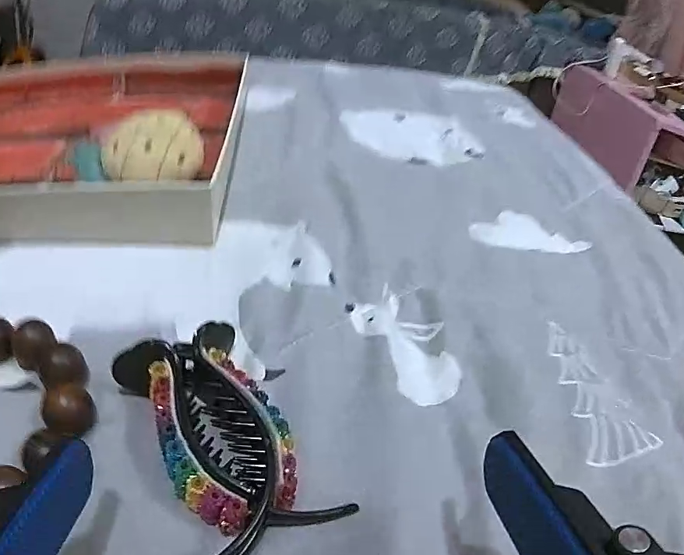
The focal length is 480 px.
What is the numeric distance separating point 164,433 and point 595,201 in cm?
32.3

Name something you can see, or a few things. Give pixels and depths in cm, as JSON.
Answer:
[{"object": "rainbow hair clip", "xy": [231, 440], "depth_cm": 13.4}]

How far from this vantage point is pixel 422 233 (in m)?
0.258

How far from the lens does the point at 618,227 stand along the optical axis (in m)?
0.295

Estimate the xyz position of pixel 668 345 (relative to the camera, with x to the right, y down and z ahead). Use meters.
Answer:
(0.179, 0.033, 0.216)

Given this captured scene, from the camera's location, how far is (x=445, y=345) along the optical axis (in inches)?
7.73

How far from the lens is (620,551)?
0.062 m

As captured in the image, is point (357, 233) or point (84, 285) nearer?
point (84, 285)

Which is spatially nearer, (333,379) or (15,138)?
(333,379)

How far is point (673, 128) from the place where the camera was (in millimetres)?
1242

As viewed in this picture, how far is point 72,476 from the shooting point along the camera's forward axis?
3.51 inches

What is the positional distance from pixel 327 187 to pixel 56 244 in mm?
156

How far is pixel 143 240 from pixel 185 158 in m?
0.047

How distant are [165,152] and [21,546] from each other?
0.208 meters

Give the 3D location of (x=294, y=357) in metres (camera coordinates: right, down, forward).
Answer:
(-0.018, 0.031, 0.182)

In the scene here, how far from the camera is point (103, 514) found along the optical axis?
121mm

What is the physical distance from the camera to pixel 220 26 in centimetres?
129.6

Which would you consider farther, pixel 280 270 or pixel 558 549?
pixel 280 270
